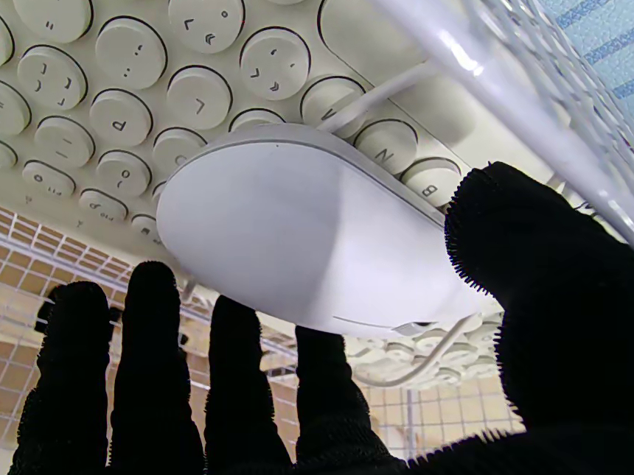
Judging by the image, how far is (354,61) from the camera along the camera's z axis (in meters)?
0.09

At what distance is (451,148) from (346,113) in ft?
0.10

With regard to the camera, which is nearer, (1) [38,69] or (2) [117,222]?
(1) [38,69]

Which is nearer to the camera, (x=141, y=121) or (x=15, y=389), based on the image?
(x=141, y=121)

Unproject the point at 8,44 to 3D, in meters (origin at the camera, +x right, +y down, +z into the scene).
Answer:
(-0.076, -0.048, 0.088)

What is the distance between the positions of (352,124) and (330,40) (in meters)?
0.02

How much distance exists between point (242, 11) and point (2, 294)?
1.284ft

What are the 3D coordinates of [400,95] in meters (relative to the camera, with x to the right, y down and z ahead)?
(0.020, -0.034, 0.100)

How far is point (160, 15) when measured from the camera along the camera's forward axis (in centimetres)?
8.5

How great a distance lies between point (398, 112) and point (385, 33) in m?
0.02

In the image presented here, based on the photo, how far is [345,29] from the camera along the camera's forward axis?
0.288 ft

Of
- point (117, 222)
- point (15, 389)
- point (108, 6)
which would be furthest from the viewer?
point (15, 389)

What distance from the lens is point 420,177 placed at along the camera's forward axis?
0.12 meters

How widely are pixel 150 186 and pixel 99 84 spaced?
0.04 m

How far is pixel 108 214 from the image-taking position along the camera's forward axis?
0.435 ft

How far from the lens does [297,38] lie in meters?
0.09

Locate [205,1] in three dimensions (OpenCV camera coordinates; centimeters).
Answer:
(-2.4, -5.1, 8.3)

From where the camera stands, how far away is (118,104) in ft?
0.33

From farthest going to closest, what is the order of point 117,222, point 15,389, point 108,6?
point 15,389 → point 117,222 → point 108,6

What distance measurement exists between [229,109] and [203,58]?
0.045 feet

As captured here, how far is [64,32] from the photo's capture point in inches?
3.41

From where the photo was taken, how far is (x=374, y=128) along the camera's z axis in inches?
4.18
